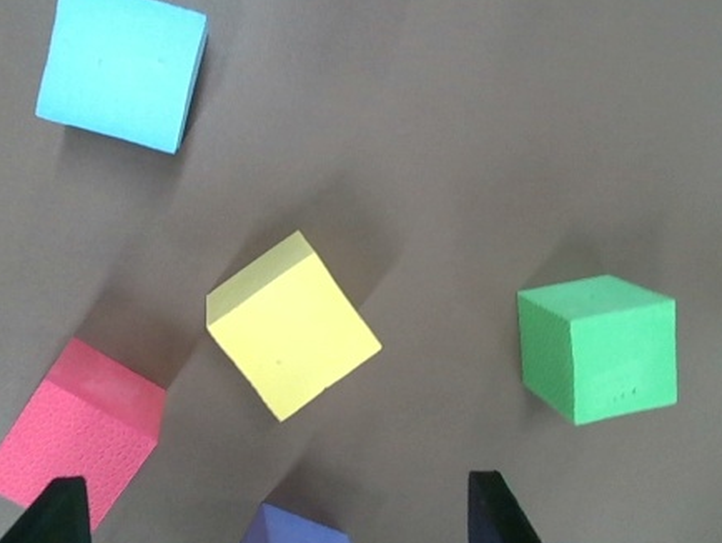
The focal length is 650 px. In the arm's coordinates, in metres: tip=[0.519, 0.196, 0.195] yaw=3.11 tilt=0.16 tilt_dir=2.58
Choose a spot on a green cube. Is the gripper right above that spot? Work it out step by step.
Green cube: pixel (596, 335)
Where the gripper would land: (254, 319)
Gap right in the image ≈ 0.177 m
Gap up in the image ≈ -0.019 m
Image right, in the arm's axes = (cos(yaw), sin(yaw)) = (cos(3.11), sin(3.11)) = (-1.000, 0.032)
Image up, in the arm's axes = (-sin(yaw), cos(yaw)) = (-0.032, -1.000)
Move = gap right × image right + gap up × image up = 0.177 × (-1.000, 0.032) + (-0.019) × (-0.032, -1.000) = (-0.176, 0.025) m
Goal = tip + move = (0.519, 0.196) + (-0.176, 0.025) = (0.343, 0.221) m
Distance to move = √((-0.176)² + 0.025²) = 0.178 m
Lined up (within 0.02 m)? 0.178 ≥ 0.02, so no
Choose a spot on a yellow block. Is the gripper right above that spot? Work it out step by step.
Yellow block: pixel (281, 318)
Where the gripper would land: (254, 319)
Gap right in the image ≈ 0.013 m
Gap up in the image ≈ -0.001 m
Image right, in the arm's axes = (cos(yaw), sin(yaw)) = (cos(3.11), sin(3.11)) = (-1.000, 0.032)
Image up, in the arm's axes = (-sin(yaw), cos(yaw)) = (-0.032, -1.000)
Move = gap right × image right + gap up × image up = 0.013 × (-1.000, 0.032) + (-0.001) × (-0.032, -1.000) = (-0.013, 0.001) m
Goal = tip + move = (0.519, 0.196) + (-0.013, 0.001) = (0.506, 0.197) m
Distance to move = √((-0.013)² + 0.001²) = 0.013 m
Lined up (within 0.02 m)? 0.013 < 0.02, so yes
